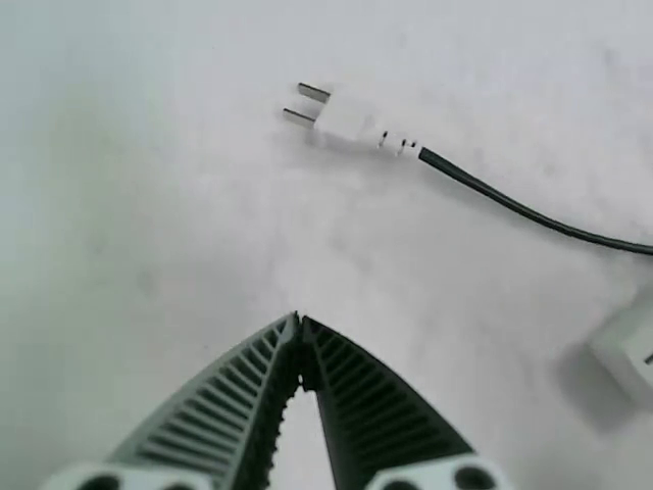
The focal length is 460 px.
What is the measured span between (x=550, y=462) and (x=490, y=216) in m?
0.08

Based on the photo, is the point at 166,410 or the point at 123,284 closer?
the point at 166,410

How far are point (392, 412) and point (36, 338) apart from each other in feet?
0.46

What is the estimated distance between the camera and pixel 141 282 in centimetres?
16.7

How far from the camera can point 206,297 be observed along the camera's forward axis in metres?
0.16

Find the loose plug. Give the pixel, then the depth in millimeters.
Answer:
(348, 124), 154 millimeters

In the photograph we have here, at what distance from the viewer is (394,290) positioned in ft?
0.52

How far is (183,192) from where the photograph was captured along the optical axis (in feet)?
0.55

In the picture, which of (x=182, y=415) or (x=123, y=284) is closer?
(x=182, y=415)

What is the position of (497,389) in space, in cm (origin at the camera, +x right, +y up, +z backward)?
(6.0, -4.9, -15.3)

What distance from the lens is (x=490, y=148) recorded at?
156 mm

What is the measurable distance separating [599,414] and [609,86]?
0.351ft

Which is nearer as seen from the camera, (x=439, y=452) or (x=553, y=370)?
(x=439, y=452)

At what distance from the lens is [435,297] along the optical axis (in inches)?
6.13

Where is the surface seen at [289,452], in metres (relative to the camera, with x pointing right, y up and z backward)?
(-0.009, -0.072, -0.156)

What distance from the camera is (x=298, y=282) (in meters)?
0.16

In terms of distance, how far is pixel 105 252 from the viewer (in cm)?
16.9

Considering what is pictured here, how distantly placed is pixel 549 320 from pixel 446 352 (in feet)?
0.11

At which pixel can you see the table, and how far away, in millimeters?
(122, 204), 169 millimeters
